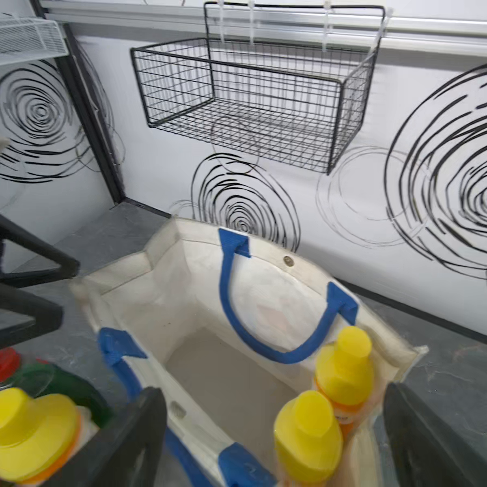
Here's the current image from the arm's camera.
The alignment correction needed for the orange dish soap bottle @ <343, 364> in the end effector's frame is 0.056 m to the right and 0.097 m down.
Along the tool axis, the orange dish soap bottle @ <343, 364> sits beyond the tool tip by 0.098 m.
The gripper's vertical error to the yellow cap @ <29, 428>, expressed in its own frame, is 0.112 m down.
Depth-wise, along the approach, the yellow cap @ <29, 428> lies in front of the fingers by 0.055 m.
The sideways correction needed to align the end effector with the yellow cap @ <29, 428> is 0.178 m to the left.
